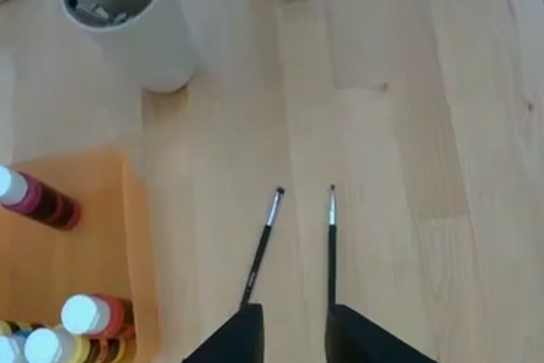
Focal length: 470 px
Which way is the orange tray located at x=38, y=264 from the gripper, left or right? Use a full sentence.
=> Relative to the gripper, the orange tray is on the left.
fingertips to the orange tray, forward component along the gripper's pointing direction only? Roughly is fine. Use a full sentence.
=> For the fingertips to be even with the orange tray, the arm must advance 318 mm.
